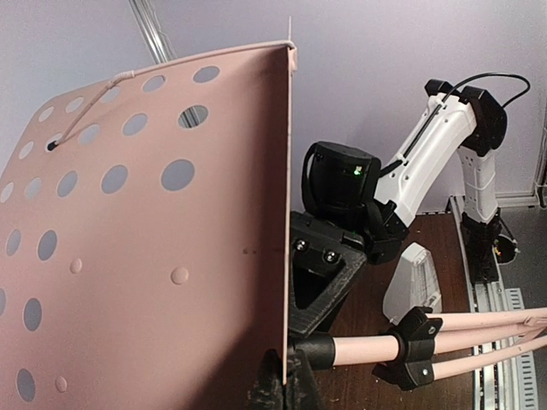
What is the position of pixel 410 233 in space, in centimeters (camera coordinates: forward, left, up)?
(71.9, -34.8, -5.3)

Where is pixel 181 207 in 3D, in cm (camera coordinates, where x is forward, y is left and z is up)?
(12.1, 4.4, 0.3)

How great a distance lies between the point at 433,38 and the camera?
1.659ft

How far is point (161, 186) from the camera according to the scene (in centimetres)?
12.9

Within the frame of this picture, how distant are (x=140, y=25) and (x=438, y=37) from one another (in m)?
0.786

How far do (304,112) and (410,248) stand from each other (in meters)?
0.464

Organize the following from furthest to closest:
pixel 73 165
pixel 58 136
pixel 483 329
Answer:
pixel 483 329
pixel 58 136
pixel 73 165

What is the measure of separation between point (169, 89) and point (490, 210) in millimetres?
574

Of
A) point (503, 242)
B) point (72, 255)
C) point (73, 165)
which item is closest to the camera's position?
point (72, 255)

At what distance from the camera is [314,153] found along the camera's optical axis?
0.269 metres

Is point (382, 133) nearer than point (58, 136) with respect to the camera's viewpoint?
No

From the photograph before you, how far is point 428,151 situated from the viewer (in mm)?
311

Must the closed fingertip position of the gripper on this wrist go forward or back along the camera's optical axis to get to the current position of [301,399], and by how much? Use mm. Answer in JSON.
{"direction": "back", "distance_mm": 30}

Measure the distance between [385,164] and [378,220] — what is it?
523 millimetres

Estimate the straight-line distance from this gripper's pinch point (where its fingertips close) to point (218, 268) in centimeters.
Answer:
4.3

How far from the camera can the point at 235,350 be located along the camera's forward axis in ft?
0.308

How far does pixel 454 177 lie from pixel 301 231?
0.725m

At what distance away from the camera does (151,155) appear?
0.458 feet

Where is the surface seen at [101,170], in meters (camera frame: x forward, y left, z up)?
(0.143, 0.104, 0.025)

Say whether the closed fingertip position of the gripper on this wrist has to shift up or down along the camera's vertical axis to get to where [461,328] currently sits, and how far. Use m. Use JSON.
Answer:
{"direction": "down", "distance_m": 0.040}

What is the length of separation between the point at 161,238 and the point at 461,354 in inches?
22.47

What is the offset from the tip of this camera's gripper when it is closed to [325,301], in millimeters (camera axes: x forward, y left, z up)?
(69, -25, 2)

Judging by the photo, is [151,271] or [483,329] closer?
[151,271]

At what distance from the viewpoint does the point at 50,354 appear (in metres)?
0.099

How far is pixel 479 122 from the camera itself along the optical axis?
316 millimetres

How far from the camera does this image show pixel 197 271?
0.351 feet

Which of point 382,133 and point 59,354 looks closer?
point 59,354
